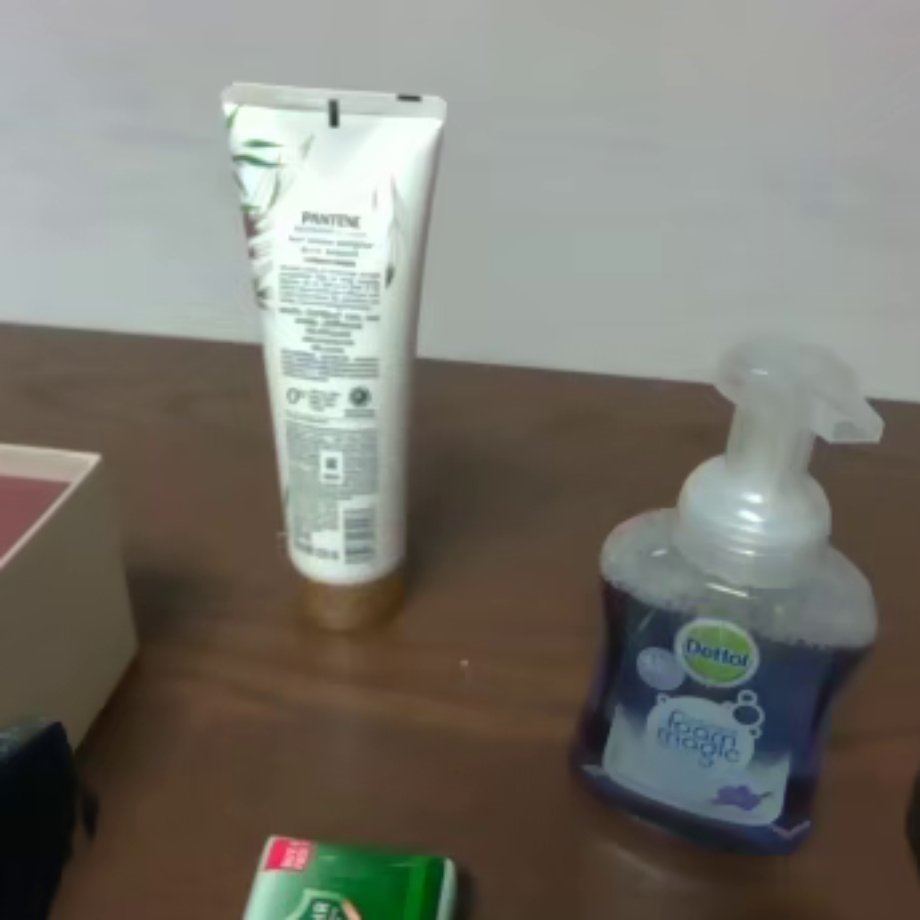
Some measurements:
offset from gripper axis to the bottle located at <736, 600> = Right: 71 millimeters, down: 61 millimeters.
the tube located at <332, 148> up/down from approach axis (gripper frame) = Up: 51 millimeters.
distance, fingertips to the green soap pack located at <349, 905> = 168 millimeters.
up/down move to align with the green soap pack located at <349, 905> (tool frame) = Down: 134 millimeters.
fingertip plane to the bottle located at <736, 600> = 136 millimeters.
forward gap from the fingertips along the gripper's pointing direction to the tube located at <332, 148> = 236 millimeters.
